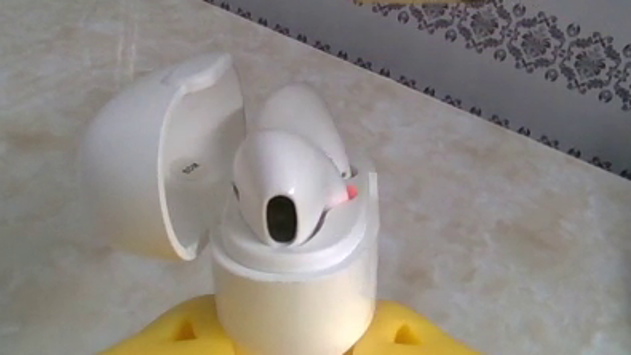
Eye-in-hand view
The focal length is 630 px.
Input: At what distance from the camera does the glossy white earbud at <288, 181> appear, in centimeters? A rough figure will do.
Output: 7 cm
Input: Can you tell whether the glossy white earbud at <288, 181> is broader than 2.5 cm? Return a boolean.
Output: false
